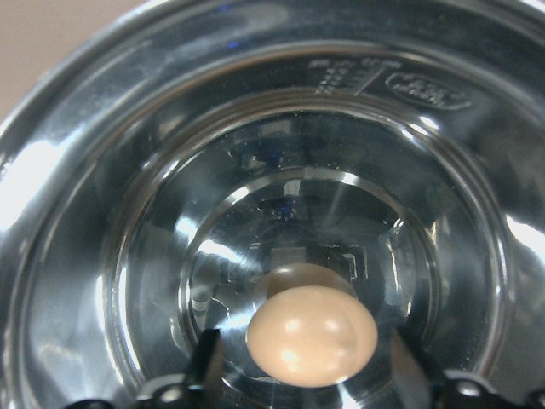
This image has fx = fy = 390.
Operator: What gripper opening do I need for the tan egg at [312, 336] in cm? Answer in JSON.
Robot: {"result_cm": 4.8}
Operator: What is the depth value of the tan egg at [312, 336] in cm? Answer in JSON.
Robot: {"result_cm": 15.2}
